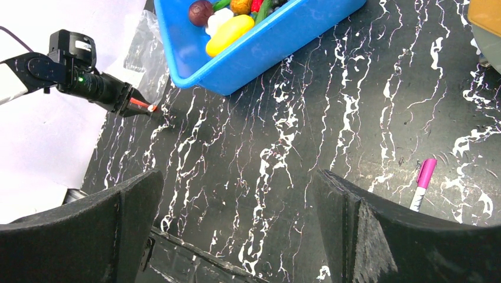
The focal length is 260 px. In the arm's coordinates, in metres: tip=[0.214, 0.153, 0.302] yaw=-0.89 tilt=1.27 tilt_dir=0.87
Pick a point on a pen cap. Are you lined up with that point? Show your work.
Pen cap: pixel (428, 165)
Going straight down, the gripper lands at: (340, 209)
Error right in the picture ≈ 0.122 m
Error up in the picture ≈ 0.049 m
Picture right, in the arm's axes = (cos(yaw), sin(yaw)) = (cos(-0.89), sin(-0.89)) = (0.629, -0.777)
Picture up, in the arm's axes = (-sin(yaw), cos(yaw)) = (0.777, 0.629)
Move = error right * picture right + error up * picture up = 0.122 * (0.629, -0.777) + 0.049 * (0.777, 0.629) = (0.115, -0.064) m
Goal = tip + move = (0.214, 0.153) + (0.115, -0.064) = (0.329, 0.089) m
Length of the move = sqrt(0.115^2 + (-0.064)^2) = 0.132 m
Lined up (within 0.02 m)? 0.132 >= 0.02, so no
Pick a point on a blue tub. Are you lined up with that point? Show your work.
Blue tub: pixel (305, 17)
Going straight down, the gripper lands at: (340, 209)
Error right in the picture ≈ -0.002 m
Error up in the picture ≈ 0.296 m
Picture right, in the arm's axes = (cos(yaw), sin(yaw)) = (cos(-0.89), sin(-0.89)) = (0.629, -0.777)
Picture up, in the arm's axes = (-sin(yaw), cos(yaw)) = (0.777, 0.629)
Move = error right * picture right + error up * picture up = -0.002 * (0.629, -0.777) + 0.296 * (0.777, 0.629) = (0.229, 0.188) m
Goal = tip + move = (0.214, 0.153) + (0.229, 0.188) = (0.443, 0.341) m
Length of the move = sqrt(0.229^2 + 0.188^2) = 0.296 m
Lined up (within 0.02 m)? 0.296 >= 0.02, so no
